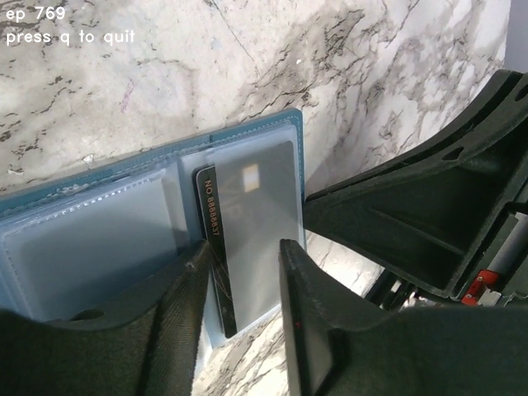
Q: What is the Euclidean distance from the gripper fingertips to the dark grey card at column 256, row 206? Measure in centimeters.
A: 2.6 centimeters
